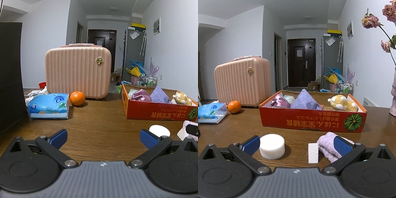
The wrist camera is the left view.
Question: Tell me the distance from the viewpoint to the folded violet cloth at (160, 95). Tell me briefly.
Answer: Roughly 15.1 inches from the viewpoint.

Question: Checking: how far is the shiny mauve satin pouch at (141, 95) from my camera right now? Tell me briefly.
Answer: 14.7 inches or so.

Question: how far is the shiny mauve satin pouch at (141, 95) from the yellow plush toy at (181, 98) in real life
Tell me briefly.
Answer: Around 7.4 inches, point to point.

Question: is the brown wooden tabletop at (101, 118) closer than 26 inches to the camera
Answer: Yes.

